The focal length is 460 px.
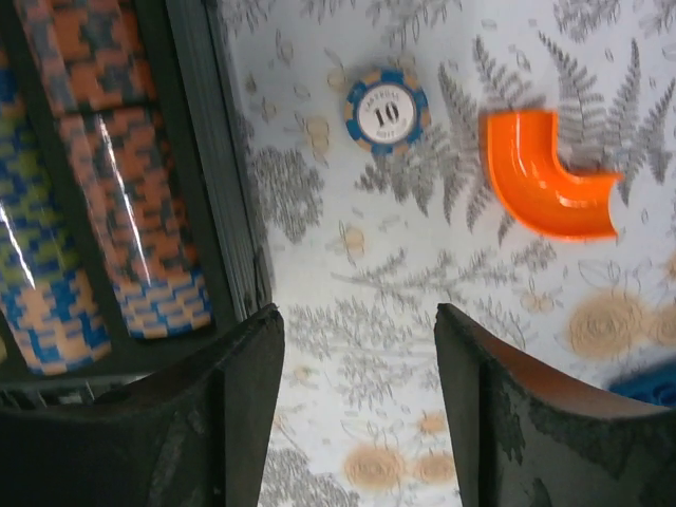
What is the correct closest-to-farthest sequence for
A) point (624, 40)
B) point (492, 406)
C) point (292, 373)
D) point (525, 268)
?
point (492, 406) → point (624, 40) → point (525, 268) → point (292, 373)

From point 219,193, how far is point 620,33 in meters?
0.194

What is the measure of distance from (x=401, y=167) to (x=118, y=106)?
0.421 feet

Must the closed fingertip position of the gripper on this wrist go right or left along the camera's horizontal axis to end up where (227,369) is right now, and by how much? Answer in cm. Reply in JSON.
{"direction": "left", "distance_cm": 2.9}

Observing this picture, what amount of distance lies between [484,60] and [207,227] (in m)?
0.147

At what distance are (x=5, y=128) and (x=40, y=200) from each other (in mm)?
28

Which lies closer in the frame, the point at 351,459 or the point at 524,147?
the point at 524,147

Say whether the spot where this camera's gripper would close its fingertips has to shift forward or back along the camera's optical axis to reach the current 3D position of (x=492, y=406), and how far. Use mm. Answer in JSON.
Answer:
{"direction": "back", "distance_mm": 67}

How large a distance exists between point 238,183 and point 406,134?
0.084 meters

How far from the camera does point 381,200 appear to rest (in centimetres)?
23.8

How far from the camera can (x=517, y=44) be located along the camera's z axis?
0.207 metres

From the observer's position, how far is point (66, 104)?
164 millimetres

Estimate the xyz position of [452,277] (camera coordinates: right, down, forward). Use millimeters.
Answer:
(64, 13, 250)

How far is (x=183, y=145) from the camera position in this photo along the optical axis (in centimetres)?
17.8

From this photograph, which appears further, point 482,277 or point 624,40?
point 482,277

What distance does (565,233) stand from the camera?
0.722 feet

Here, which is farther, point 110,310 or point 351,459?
point 351,459

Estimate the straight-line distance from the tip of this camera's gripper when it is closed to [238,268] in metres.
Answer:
0.074

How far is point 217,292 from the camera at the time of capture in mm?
202

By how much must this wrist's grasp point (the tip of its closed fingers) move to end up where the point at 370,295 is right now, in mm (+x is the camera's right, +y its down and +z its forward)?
(11, 4, 109)

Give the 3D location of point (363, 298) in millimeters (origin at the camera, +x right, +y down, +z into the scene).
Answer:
(15, 25, 259)

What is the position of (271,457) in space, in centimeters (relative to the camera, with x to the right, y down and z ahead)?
(-4.4, 13.7, 30.6)

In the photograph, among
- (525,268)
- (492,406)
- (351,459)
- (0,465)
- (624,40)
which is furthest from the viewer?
(351,459)

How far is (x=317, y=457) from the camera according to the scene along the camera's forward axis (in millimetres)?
303

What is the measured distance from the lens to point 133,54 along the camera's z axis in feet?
0.539

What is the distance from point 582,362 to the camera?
26.3 cm

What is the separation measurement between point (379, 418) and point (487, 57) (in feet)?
0.709
